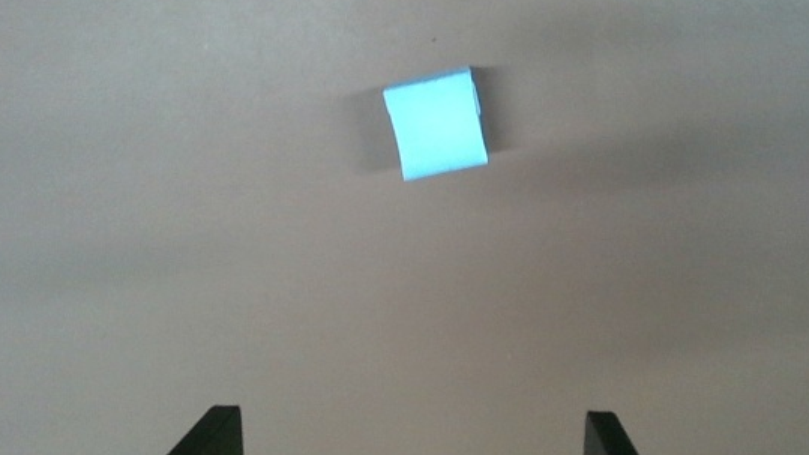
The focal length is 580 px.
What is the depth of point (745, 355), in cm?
50.9
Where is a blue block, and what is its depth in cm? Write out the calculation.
Location: (434, 111)
Edge pixels: (426, 77), (447, 169)
Apparent span = sqrt((447 - 426)^2 + (169 - 77)^2) = 94 px
Real span: about 6.2 cm
Depth = focal length * real span / apparent span = 580 * 6.2 / 94 = 38.3 cm
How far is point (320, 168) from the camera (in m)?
0.455
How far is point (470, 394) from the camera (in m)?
0.522
